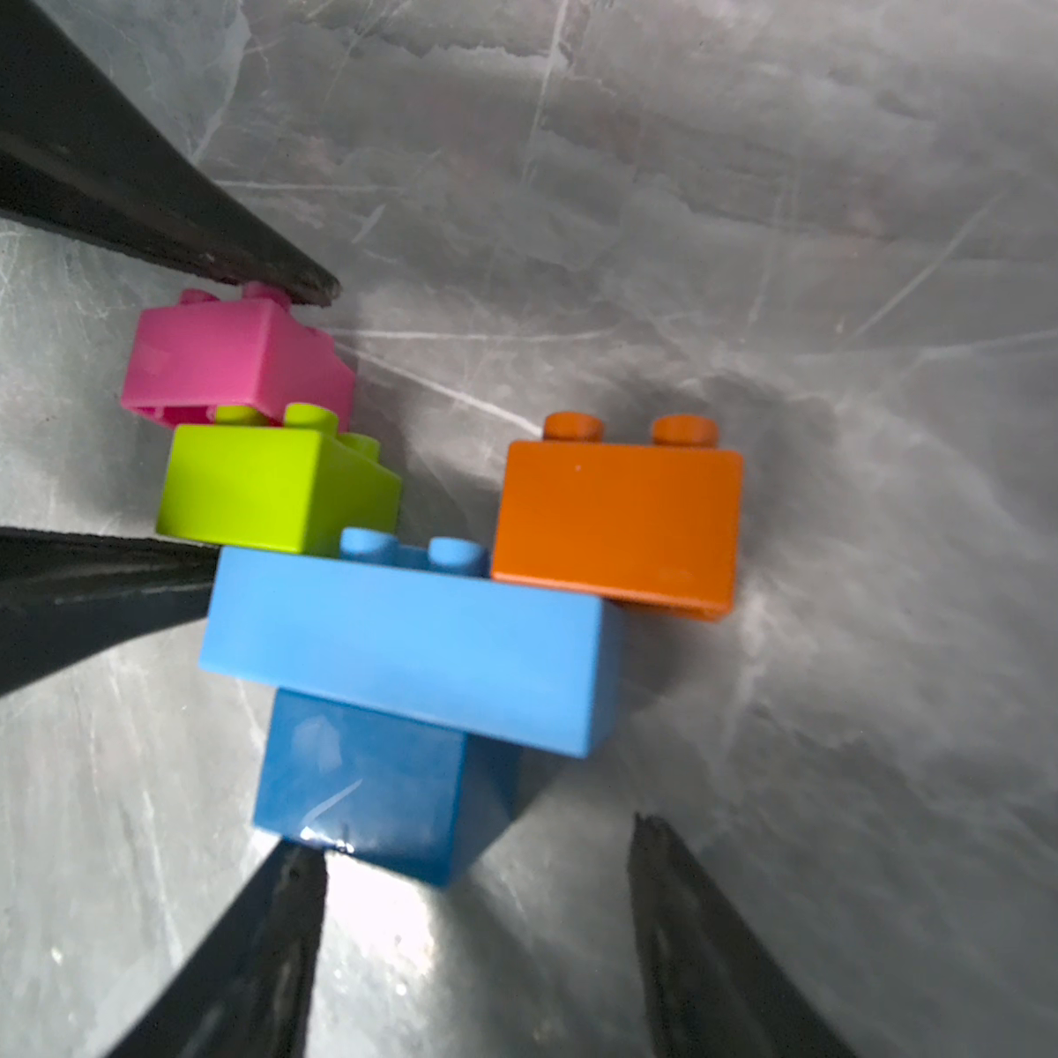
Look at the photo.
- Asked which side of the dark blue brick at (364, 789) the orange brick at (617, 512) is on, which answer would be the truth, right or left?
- right
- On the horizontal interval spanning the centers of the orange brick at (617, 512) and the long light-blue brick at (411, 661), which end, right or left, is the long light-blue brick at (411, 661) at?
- left
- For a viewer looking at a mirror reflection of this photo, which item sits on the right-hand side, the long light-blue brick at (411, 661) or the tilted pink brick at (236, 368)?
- the tilted pink brick
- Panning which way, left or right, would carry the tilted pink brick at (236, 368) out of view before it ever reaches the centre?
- right
